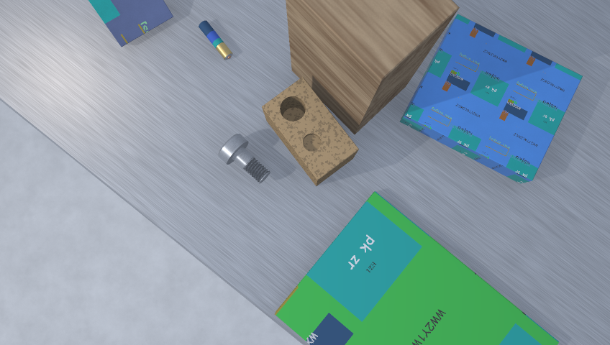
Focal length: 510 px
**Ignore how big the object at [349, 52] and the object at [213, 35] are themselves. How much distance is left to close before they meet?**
Approximately 6.2 cm.

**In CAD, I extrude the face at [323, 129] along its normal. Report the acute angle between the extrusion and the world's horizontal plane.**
Approximately 90°.

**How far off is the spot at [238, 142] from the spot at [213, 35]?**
Approximately 11.7 cm.

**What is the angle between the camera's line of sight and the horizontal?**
Approximately 83°.

